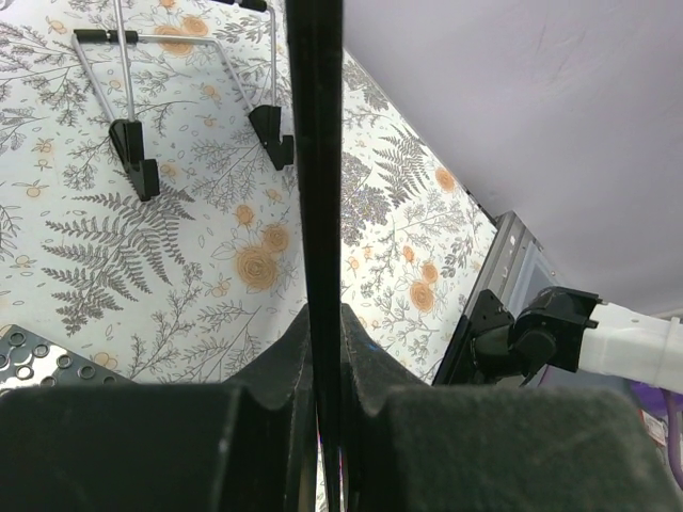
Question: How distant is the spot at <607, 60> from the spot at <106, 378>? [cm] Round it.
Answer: around 64 centimeters

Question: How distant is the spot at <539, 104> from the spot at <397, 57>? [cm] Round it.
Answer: around 22 centimeters

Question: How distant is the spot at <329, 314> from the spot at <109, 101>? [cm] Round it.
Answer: around 40 centimeters

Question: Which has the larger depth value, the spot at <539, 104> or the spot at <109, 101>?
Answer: the spot at <539, 104>

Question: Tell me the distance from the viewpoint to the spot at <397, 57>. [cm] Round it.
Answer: around 63 centimeters

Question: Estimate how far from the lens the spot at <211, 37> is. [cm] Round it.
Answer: around 48 centimeters

